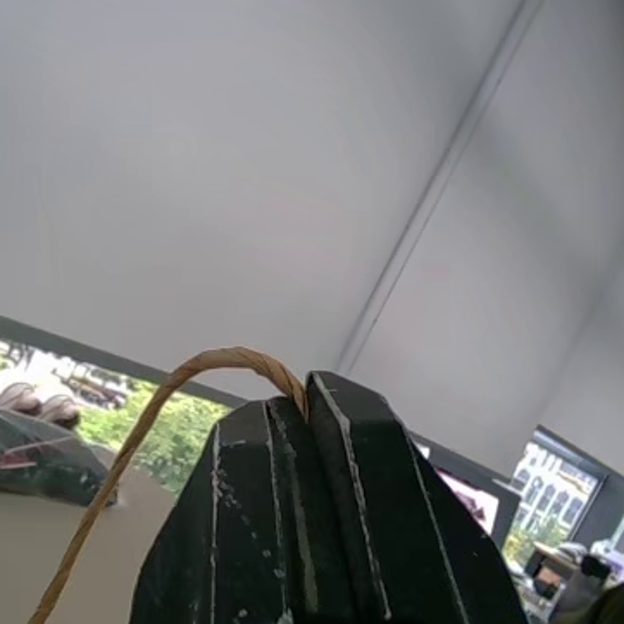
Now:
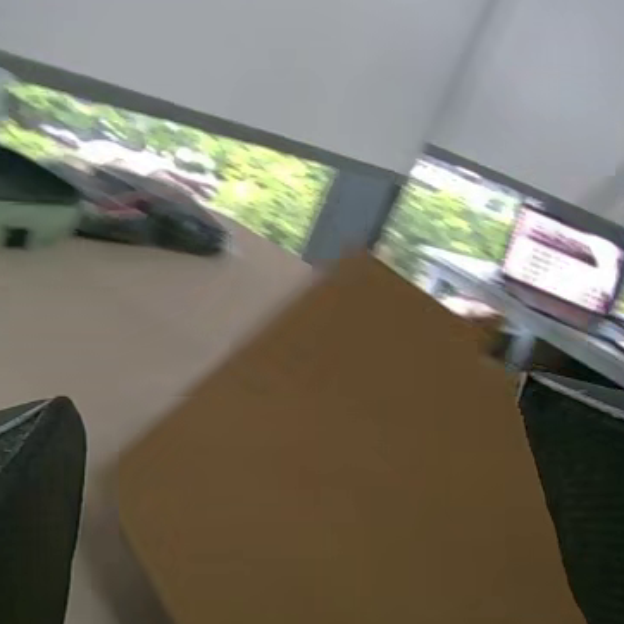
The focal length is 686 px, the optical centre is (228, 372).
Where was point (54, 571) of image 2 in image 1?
on the gripper
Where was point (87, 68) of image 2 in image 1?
[4, 310]
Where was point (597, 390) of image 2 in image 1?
on the gripper
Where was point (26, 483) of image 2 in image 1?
on the gripper
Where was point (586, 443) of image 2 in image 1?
on the gripper
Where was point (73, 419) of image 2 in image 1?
on the gripper
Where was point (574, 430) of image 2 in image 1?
on the gripper
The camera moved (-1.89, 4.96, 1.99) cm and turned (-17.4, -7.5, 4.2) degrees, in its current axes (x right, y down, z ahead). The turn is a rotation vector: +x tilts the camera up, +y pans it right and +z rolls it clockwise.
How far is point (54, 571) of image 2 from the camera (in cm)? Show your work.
Same point in image 1: it moves with the camera, so can't triangulate
Estimated depth ≈ 8.3 cm
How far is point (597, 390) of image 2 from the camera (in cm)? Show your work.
Same point in image 1: it moves with the camera, so can't triangulate
Estimated depth ≈ 8.7 cm
